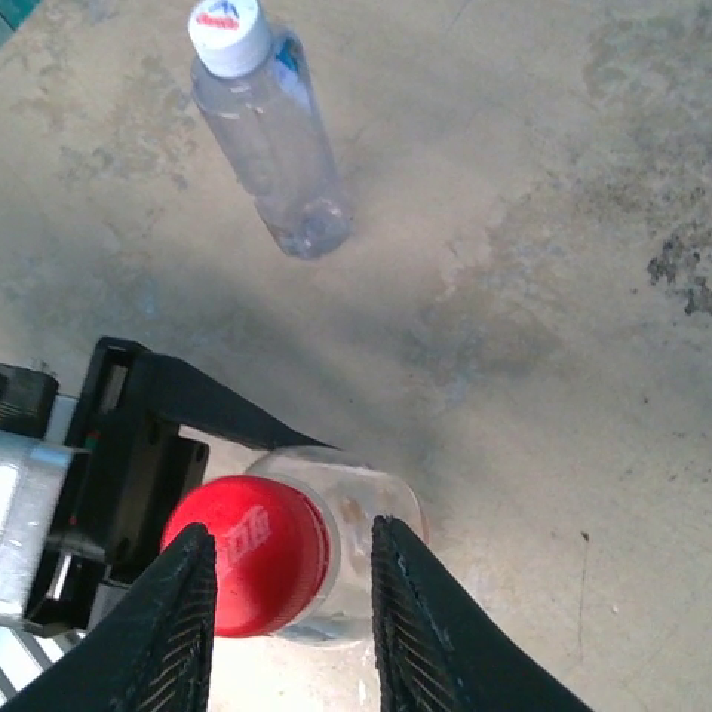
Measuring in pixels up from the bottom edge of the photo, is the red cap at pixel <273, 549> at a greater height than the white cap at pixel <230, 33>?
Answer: No
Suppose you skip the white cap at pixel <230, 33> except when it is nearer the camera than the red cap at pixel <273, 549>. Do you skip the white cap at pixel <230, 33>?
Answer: Yes
